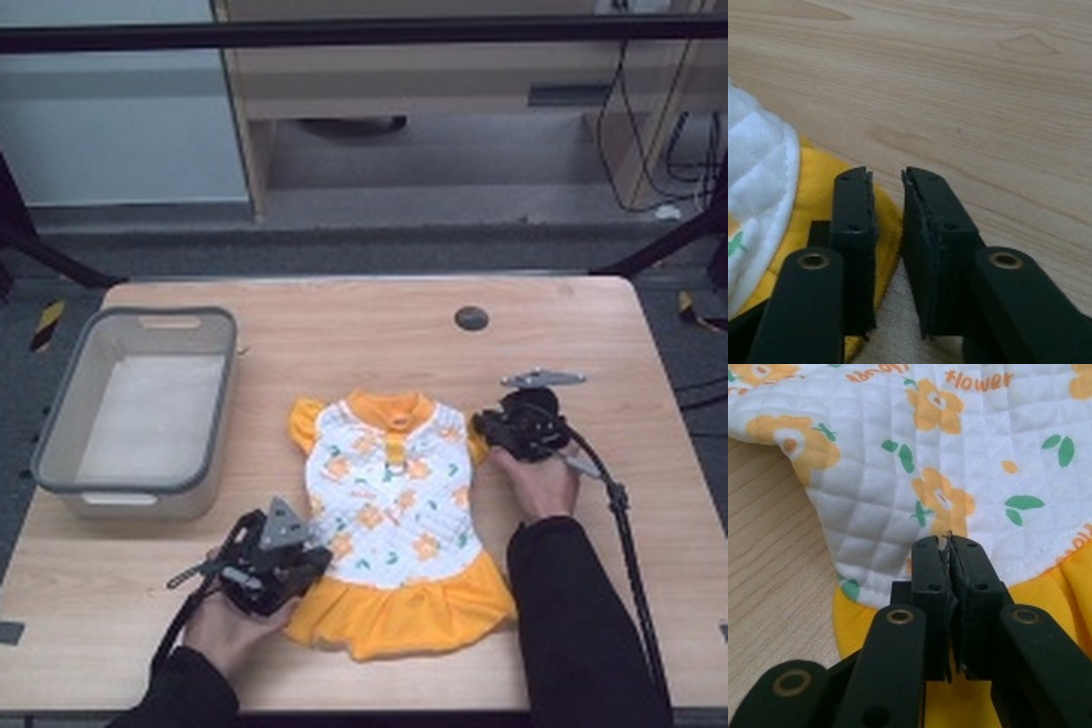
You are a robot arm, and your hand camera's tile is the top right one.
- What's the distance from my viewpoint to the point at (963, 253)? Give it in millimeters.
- Depth: 76 millimeters.
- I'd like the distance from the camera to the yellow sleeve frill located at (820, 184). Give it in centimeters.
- That's 9.7 centimeters.
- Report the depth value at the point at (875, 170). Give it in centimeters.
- Looks like 12.2 centimeters.
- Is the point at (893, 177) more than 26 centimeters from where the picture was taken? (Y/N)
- N
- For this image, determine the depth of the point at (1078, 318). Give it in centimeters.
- Estimated at 6.0 centimeters.
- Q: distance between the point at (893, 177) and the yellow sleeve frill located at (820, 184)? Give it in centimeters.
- approx 2.9 centimeters
